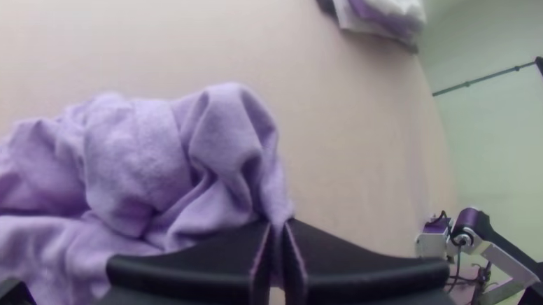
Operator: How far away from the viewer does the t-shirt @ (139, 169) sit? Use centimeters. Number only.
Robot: 10.3
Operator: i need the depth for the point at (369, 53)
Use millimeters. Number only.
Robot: 404
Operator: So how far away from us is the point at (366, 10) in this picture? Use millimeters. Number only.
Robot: 329
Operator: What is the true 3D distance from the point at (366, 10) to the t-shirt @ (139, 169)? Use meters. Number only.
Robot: 0.400
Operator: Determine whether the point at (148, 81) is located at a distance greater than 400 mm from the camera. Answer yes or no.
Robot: No
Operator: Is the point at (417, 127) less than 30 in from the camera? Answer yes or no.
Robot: Yes
